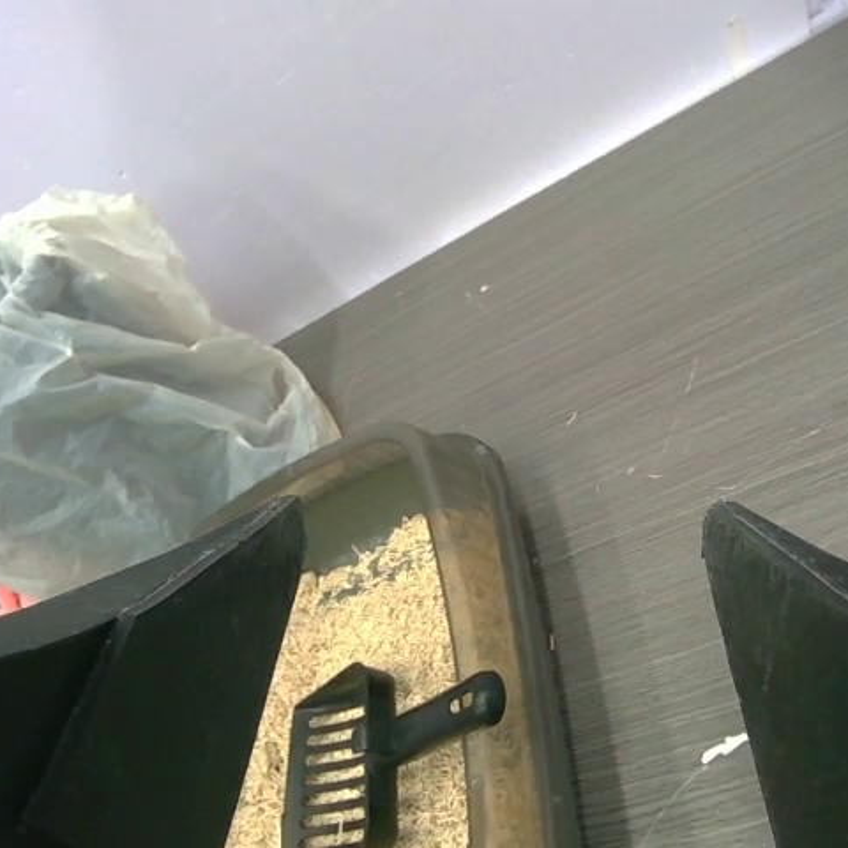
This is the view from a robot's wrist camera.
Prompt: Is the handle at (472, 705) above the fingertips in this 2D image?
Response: no

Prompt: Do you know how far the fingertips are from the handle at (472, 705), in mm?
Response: 174 mm

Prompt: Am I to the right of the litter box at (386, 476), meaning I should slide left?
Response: yes

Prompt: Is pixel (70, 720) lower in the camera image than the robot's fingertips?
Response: yes

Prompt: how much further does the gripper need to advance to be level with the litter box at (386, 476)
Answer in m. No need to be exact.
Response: 0.21 m

